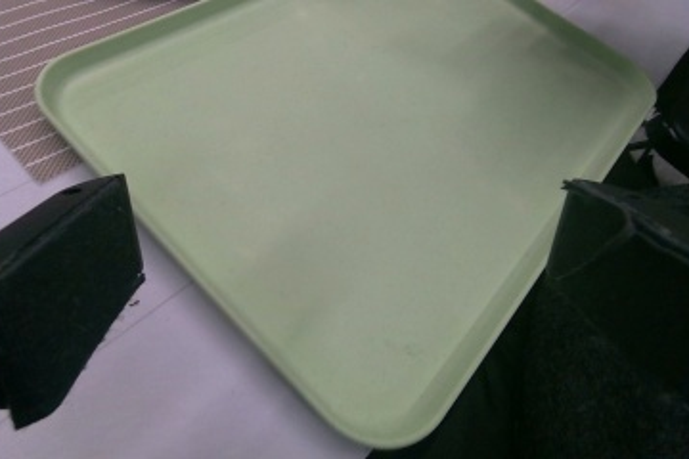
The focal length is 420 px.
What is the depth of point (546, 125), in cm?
29.3
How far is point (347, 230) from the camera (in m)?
0.217
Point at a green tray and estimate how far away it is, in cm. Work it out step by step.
Pixel: (345, 138)
Edge pixels: (152, 23), (533, 279)
Apparent size = √((533 - 152)² + (279 - 23)²) = 459 px
Physical size ≈ 26.9 cm
Depth = focal length · physical size / apparent size = 420 · 26.9 / 459 = 24.6 cm
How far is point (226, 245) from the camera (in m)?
0.200
